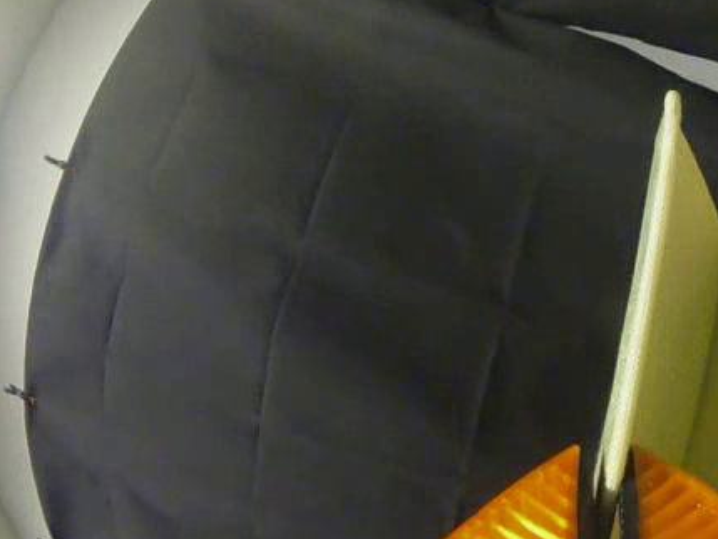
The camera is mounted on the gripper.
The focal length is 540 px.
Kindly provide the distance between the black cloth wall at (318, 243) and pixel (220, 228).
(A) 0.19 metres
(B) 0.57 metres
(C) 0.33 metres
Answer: (A) 0.19 metres
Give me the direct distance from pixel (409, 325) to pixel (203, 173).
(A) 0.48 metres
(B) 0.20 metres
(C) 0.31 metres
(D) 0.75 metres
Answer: (A) 0.48 metres
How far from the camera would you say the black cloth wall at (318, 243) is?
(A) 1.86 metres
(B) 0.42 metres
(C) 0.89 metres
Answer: (C) 0.89 metres
